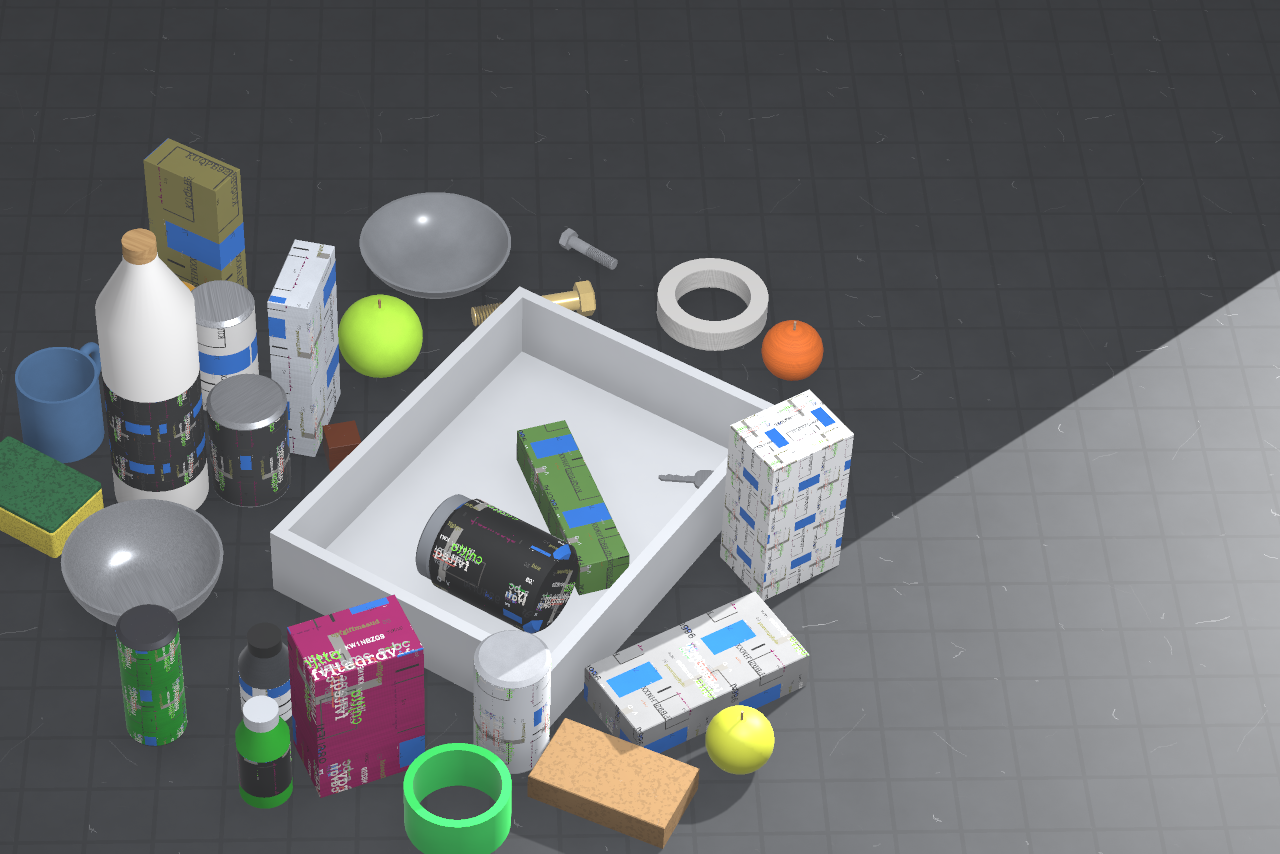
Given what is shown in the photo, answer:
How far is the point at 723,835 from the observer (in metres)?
2.839

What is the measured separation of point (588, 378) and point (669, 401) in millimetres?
95

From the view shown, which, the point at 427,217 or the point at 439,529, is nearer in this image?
the point at 439,529

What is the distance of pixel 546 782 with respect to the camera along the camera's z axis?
111.68 inches

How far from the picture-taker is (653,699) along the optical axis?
2889mm

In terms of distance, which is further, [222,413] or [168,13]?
[168,13]

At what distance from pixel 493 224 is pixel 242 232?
10.59 inches

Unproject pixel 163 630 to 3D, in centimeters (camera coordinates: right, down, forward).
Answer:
(-40.4, 17.3, 280.4)

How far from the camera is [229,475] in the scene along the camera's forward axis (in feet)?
10.054

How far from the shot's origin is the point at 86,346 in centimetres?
314.0

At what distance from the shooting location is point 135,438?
118.21 inches

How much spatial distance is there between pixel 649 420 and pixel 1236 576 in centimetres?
57.7

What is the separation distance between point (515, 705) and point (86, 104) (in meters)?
1.025

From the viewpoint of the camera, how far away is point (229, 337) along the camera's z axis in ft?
10.191

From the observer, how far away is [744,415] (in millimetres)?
3126

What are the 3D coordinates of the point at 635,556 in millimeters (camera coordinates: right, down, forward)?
(-4, 120, 3064)
